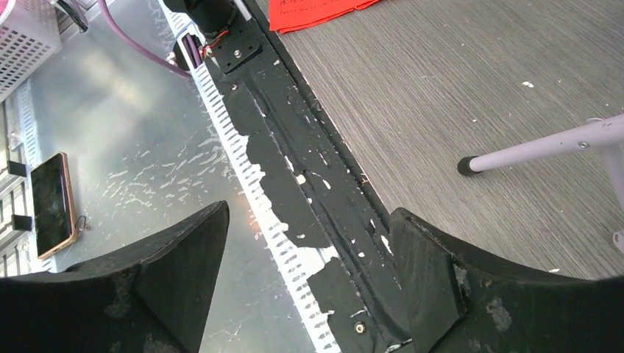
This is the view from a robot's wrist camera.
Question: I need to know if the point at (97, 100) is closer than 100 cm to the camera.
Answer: Yes.

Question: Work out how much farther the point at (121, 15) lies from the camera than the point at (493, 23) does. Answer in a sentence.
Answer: It's 25.2 cm farther away.

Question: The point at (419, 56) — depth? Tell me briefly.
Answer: Depth: 37.5 cm.

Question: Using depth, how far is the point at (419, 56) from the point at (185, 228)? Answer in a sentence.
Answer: The distance is about 35.4 cm.

